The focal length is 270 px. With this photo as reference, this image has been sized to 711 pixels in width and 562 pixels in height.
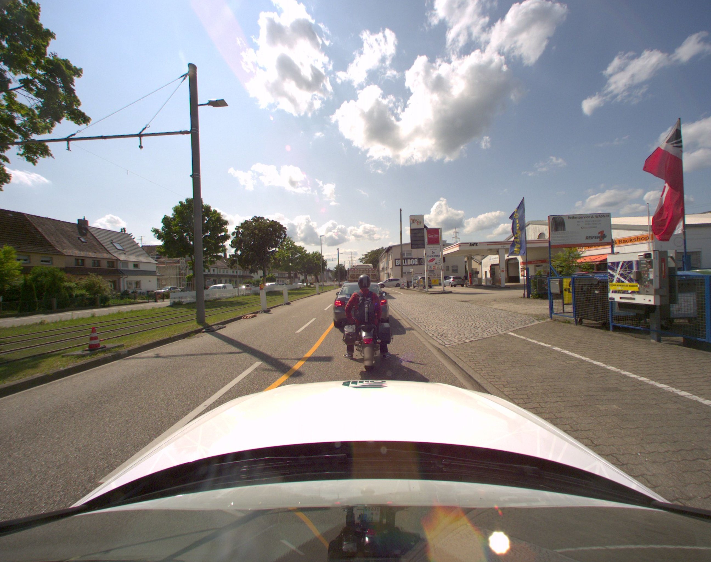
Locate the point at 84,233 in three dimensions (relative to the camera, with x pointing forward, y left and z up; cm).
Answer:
(3566, 3695, 613)

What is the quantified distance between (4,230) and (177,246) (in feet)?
68.4

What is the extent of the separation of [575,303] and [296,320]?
9.09 metres

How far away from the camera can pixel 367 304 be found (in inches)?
186

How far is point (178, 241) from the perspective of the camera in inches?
907

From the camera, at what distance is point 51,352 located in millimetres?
6682

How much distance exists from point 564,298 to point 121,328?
51.8ft

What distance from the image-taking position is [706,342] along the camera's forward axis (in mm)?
4716

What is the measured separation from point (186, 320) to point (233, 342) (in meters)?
6.52

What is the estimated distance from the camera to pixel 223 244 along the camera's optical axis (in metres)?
26.0

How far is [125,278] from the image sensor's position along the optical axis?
123 feet

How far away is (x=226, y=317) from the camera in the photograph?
38.9 feet

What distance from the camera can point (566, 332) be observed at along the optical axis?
631cm

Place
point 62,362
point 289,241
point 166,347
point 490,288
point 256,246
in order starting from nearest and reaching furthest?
point 62,362, point 166,347, point 490,288, point 256,246, point 289,241

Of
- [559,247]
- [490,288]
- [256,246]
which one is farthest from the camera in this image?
[256,246]

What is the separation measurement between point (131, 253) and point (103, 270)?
6.75 m

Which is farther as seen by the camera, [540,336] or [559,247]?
[559,247]

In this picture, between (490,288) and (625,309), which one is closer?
(625,309)

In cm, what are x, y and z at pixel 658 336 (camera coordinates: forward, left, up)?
(591, -663, -125)

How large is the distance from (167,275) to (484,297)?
5287 cm

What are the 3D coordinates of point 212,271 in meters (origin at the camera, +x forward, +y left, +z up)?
(60.92, 33.92, 1.79)

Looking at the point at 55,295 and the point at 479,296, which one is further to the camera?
the point at 55,295

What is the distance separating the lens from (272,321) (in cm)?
1063
